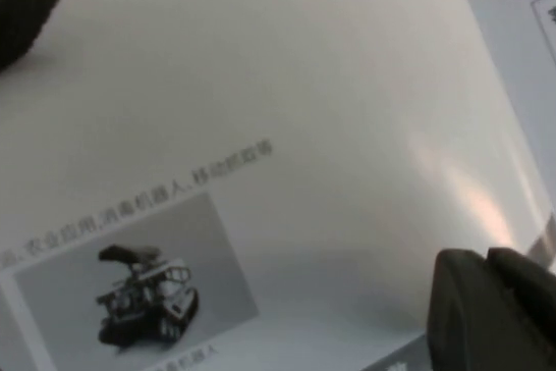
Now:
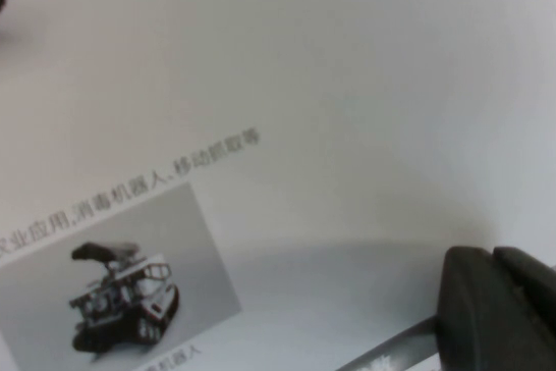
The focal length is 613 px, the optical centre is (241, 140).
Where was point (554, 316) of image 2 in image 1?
on the gripper
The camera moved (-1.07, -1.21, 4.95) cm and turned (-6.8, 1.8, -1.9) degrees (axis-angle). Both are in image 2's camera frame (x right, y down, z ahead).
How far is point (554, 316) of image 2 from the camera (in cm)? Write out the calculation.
In image 1: it moves with the camera, so can't triangulate
Depth by eye ≈ 8.7 cm
